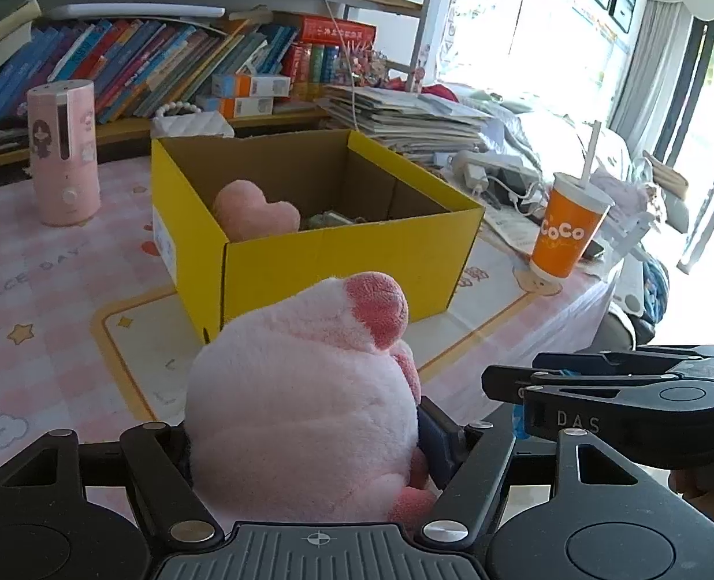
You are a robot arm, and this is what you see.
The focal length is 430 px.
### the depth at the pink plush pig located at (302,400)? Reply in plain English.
Relative to the camera, the pink plush pig located at (302,400) sits at a depth of 0.100 m.

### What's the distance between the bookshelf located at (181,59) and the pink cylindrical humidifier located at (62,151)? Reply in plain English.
The segment joining the bookshelf located at (181,59) and the pink cylindrical humidifier located at (62,151) has a length of 0.388 m.

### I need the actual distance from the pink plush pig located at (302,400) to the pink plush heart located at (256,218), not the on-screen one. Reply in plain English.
The estimated distance from the pink plush heart located at (256,218) to the pink plush pig located at (302,400) is 0.259 m.

